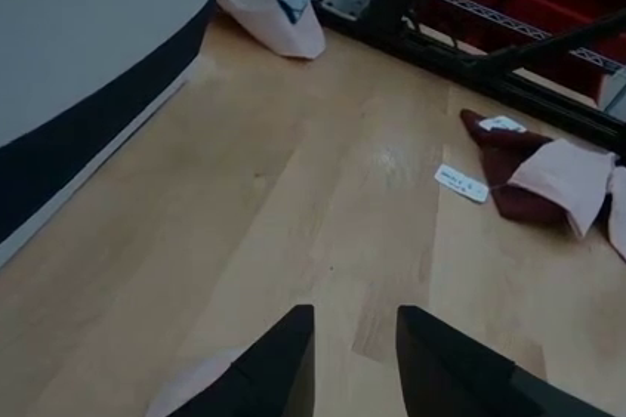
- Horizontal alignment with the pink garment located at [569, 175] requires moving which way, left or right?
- Right
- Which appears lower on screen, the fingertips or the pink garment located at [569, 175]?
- The fingertips
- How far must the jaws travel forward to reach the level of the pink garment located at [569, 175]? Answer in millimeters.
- ~336mm
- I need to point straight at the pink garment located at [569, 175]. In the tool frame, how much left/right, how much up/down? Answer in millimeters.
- 221mm to the right / 32mm down
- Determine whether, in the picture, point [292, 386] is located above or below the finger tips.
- Below
